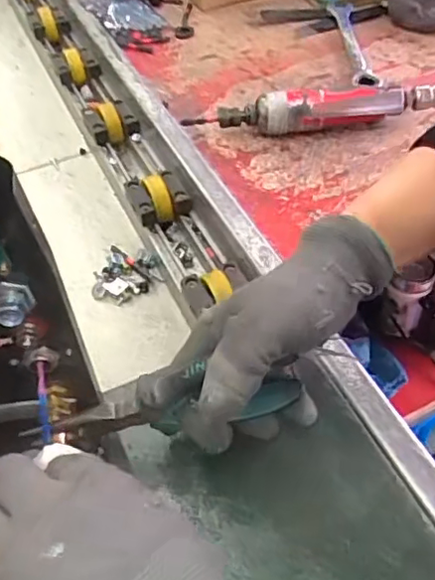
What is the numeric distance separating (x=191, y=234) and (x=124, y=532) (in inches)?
14.40

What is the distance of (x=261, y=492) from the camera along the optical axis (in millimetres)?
348

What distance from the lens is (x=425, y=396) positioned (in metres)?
0.93

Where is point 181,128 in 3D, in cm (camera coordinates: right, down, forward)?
(-3.6, -16.3, 59.5)

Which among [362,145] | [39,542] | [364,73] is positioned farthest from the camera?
[364,73]

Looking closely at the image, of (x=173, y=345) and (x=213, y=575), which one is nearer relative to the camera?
(x=213, y=575)

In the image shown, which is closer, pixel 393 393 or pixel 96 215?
pixel 96 215

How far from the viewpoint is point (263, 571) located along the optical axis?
0.32m

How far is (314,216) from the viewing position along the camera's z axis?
1.696ft

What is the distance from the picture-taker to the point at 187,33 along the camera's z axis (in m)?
0.76

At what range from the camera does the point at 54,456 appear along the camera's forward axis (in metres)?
0.28

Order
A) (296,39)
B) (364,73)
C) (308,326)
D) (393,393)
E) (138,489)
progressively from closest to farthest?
(138,489) < (308,326) < (364,73) < (296,39) < (393,393)

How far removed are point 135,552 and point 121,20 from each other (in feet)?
2.31

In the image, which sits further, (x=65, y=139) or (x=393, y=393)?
(x=393, y=393)

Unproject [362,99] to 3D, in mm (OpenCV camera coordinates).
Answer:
(141, -185, 568)

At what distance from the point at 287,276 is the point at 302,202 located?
245 millimetres

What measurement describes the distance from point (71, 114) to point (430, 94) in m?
0.43

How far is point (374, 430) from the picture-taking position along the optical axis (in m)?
0.37

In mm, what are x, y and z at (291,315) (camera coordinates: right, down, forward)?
(36, 12, 286)

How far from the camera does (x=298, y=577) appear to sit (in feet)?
1.03

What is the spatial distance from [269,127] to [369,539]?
392 millimetres

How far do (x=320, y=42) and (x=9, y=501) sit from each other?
2.137 ft

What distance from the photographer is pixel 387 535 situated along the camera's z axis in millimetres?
327
